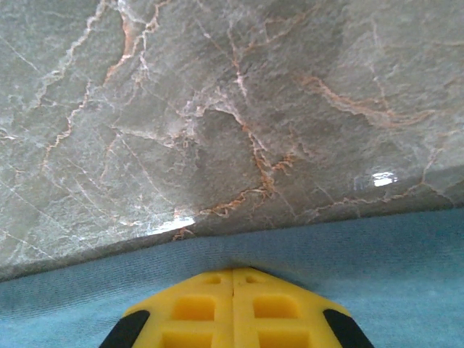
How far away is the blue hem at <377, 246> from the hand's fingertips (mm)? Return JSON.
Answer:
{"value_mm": 45}
